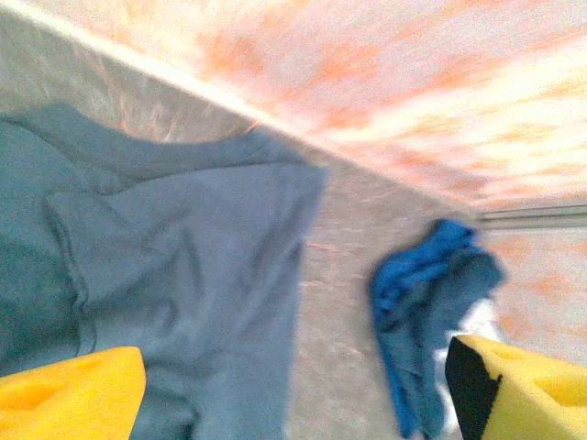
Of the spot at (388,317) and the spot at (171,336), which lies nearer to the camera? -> The spot at (171,336).
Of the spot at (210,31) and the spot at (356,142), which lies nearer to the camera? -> The spot at (210,31).
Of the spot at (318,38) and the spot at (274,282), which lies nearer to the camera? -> The spot at (318,38).
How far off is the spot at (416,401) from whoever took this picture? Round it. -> 45 centimetres.
